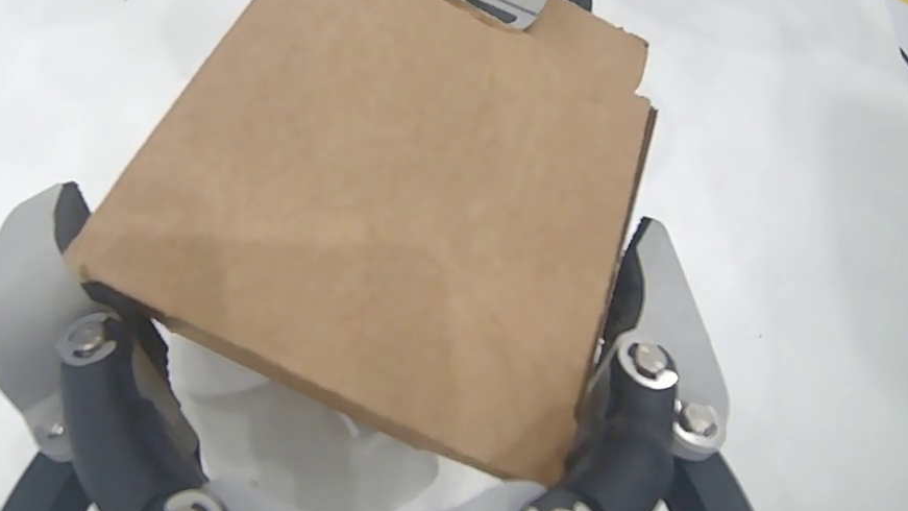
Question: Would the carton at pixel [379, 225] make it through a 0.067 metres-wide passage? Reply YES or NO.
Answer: NO

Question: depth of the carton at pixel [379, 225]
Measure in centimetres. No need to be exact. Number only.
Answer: 10

